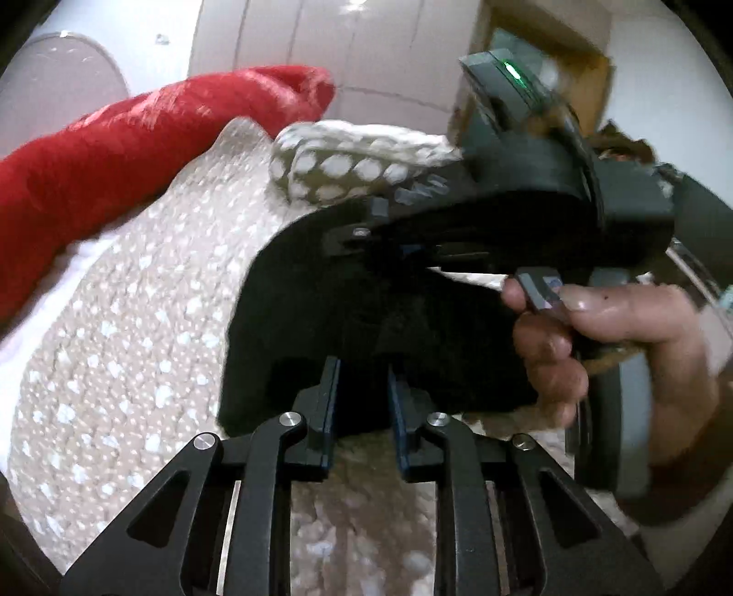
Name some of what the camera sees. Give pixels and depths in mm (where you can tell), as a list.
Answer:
- black pants (320,311)
- beige dotted bedspread (137,321): 199 mm

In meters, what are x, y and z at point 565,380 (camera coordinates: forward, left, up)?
(0.087, -0.079, -0.031)

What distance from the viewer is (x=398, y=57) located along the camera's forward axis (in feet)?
4.811

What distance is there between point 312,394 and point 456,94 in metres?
2.348

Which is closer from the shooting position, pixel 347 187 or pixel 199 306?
pixel 199 306

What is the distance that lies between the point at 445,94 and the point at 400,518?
234.7 centimetres

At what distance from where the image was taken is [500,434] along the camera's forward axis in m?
0.180

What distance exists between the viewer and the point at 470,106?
7.007 ft

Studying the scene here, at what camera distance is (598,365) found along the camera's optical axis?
8.2cm

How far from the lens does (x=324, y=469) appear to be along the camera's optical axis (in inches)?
2.59

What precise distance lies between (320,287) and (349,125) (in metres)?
1.241

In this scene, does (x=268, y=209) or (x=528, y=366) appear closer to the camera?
(x=528, y=366)

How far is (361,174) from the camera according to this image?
0.397 m

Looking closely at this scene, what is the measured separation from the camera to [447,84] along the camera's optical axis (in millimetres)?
1594

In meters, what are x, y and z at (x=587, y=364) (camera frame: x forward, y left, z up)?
(0.085, -0.090, -0.026)

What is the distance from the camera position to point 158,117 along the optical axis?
0.993 ft

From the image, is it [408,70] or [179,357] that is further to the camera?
[408,70]

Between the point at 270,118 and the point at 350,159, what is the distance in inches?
17.57
